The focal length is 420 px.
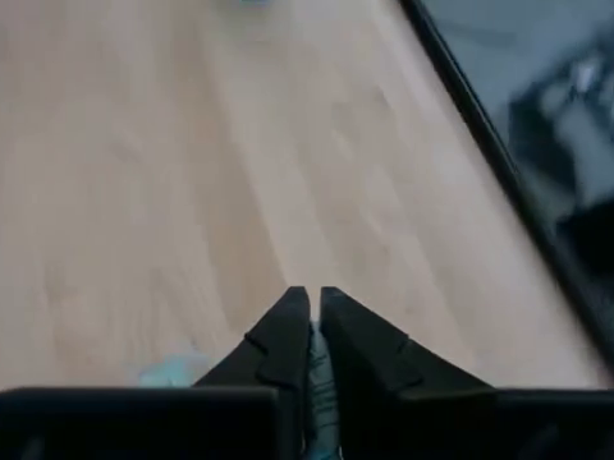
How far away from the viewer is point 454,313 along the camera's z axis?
344 millimetres

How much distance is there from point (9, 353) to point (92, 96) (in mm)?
168

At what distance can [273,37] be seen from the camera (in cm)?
38.6

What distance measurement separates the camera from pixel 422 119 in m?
0.450

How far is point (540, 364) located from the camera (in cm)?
36.7

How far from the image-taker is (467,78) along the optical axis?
501mm

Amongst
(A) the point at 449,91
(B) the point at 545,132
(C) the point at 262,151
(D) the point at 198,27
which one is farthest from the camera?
(B) the point at 545,132

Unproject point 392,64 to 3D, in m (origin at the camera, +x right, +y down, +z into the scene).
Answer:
(0.093, -0.184, 0.469)

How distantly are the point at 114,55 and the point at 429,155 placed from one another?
30.0 centimetres

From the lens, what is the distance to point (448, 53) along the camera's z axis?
51.2 cm

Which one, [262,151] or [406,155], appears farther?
[406,155]

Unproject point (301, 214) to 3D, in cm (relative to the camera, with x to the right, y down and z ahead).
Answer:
(-0.5, -1.2, 30.9)

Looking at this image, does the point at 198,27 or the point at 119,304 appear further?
the point at 198,27

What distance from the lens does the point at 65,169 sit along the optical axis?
233 millimetres

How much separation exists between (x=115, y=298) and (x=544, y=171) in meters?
2.498

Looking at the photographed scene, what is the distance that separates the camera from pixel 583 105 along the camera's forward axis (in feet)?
8.155

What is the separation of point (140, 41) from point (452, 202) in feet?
1.014

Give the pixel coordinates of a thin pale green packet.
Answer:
(316, 391)
